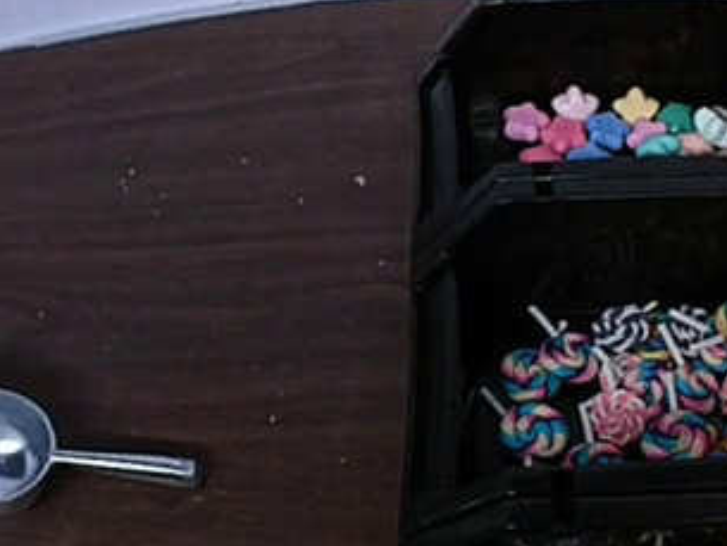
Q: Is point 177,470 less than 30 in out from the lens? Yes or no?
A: Yes.
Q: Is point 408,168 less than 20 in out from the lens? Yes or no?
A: Yes.
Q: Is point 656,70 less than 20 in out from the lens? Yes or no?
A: Yes.
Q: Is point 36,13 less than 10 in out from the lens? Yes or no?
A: No.
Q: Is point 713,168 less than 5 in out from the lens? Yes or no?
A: No.
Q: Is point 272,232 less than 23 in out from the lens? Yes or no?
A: Yes.
